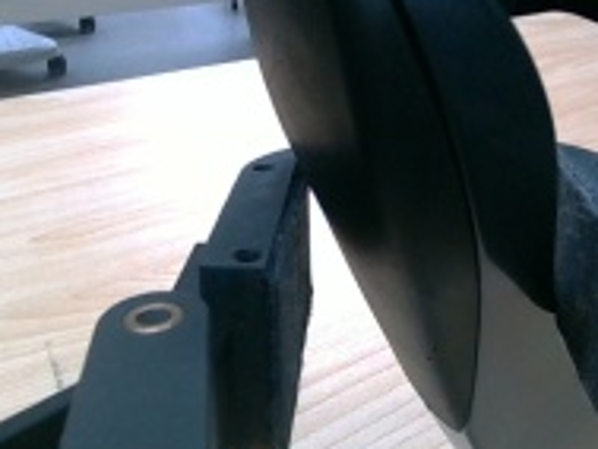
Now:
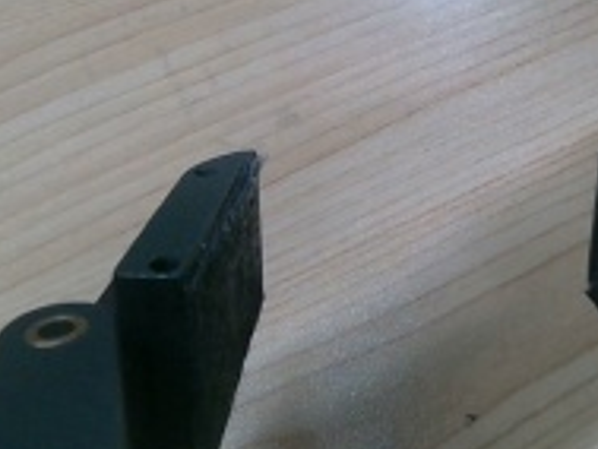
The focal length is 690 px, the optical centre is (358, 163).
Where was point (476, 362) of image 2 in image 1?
out of view
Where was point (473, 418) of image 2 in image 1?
out of view
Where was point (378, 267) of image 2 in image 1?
out of view
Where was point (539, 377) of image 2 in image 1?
out of view
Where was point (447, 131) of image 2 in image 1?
out of view
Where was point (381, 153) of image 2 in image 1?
out of view
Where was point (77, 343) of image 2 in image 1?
on the gripper
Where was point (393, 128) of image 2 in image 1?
out of view
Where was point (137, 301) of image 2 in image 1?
on the gripper
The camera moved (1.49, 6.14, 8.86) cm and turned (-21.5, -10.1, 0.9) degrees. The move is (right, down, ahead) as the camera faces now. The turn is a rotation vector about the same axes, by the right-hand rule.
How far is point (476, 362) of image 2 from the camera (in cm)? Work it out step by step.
Match in image 1: out of view, so can't triangulate
Depth by eye: about 12.8 cm
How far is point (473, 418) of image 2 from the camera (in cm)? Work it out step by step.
Match in image 1: out of view, so can't triangulate
Depth by eye: about 12.2 cm
